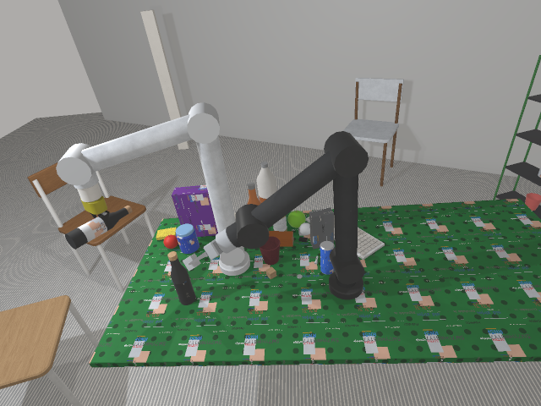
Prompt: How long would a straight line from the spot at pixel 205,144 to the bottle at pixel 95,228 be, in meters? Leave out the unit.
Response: 0.49

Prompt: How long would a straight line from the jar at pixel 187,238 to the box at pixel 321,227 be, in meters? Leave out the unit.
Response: 0.57

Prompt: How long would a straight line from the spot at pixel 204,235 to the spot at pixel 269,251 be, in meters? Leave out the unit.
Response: 0.40

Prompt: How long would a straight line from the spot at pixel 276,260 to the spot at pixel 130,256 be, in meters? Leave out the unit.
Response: 1.69

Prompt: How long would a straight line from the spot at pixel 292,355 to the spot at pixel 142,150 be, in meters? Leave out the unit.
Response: 0.79

